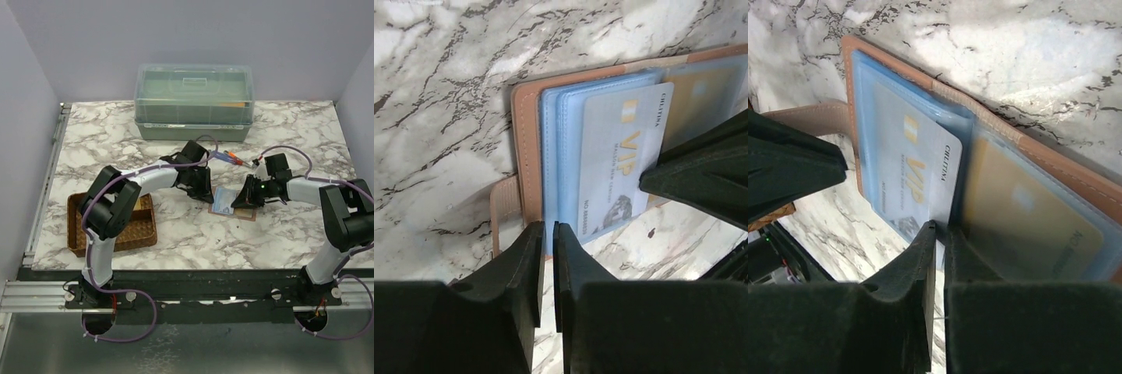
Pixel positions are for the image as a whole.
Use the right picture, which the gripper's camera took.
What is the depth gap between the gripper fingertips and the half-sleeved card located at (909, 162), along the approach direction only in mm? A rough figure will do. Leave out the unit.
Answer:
17
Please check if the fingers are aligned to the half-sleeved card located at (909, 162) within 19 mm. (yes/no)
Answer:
No
